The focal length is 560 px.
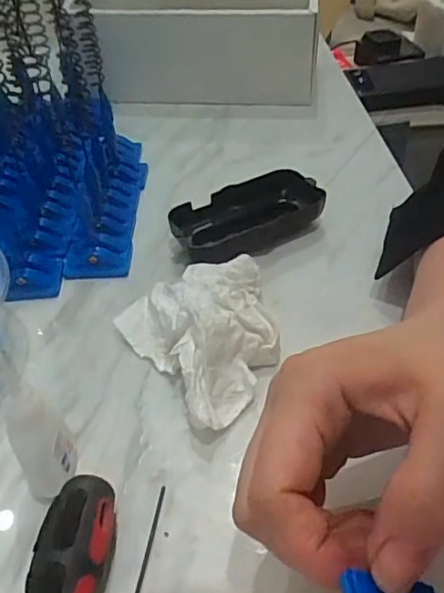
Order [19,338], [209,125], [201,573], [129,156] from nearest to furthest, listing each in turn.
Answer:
1. [201,573]
2. [19,338]
3. [129,156]
4. [209,125]

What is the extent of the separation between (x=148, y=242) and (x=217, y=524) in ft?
0.68

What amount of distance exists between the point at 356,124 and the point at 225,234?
0.646 feet

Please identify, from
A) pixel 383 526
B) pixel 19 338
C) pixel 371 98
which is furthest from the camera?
pixel 371 98

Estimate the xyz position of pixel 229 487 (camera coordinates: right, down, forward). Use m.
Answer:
(0.004, 0.092, 0.270)

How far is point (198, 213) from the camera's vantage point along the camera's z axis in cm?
39.6

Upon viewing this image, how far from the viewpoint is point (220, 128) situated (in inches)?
20.23

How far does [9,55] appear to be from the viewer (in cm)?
44.7

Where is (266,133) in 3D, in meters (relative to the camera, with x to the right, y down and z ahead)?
(0.041, -0.148, 0.502)

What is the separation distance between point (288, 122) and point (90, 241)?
227 millimetres

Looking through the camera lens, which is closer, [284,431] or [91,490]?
[284,431]

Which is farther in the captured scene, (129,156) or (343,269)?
(129,156)

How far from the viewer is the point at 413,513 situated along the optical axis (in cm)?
15.7

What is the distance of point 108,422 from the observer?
301 mm

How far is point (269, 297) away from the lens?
1.159ft

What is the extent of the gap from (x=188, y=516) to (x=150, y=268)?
6.90 inches

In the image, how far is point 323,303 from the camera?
1.162ft

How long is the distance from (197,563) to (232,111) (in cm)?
41.2

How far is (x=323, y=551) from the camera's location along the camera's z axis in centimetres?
17.3

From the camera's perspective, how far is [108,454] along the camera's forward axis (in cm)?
28.6

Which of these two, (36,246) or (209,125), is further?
(209,125)

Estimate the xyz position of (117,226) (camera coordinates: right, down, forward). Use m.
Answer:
(-0.076, -0.051, 0.404)

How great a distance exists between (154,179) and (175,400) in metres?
0.22
